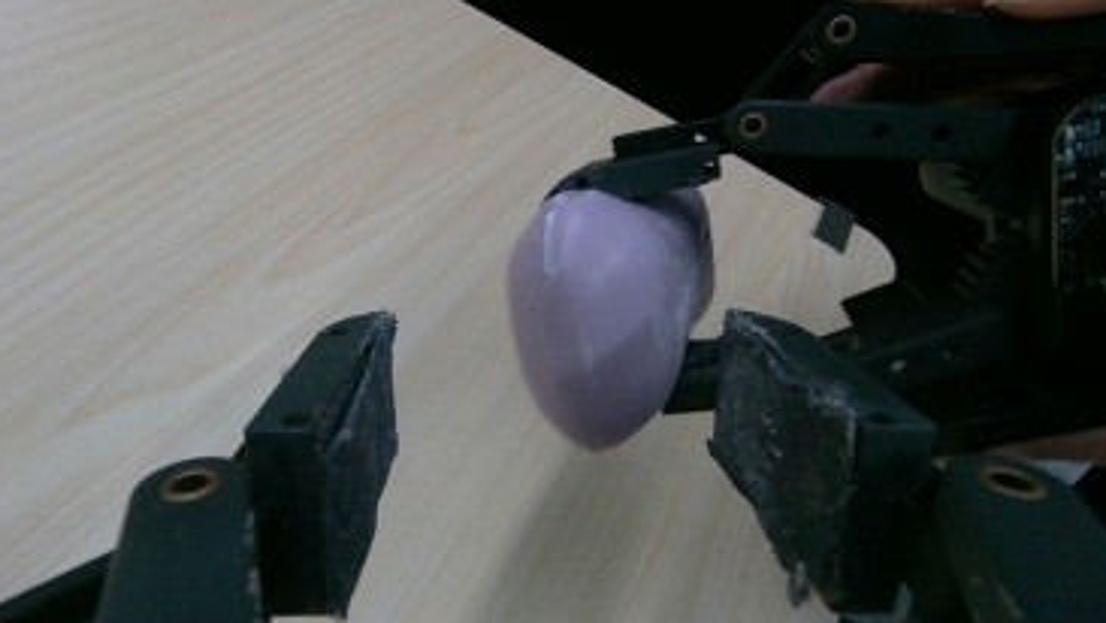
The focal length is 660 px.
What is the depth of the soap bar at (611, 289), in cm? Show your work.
Physical size ≈ 5.1 cm
Edges: (611, 195), (611, 446)
Size in the image = 446 − 195 = 251 px
Distance = focal length × physical size ÷ size in the image = 660 × 5.1 ÷ 251 = 13.4 cm
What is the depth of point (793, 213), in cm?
42.1
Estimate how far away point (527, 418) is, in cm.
26.5
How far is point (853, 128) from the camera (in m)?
0.127
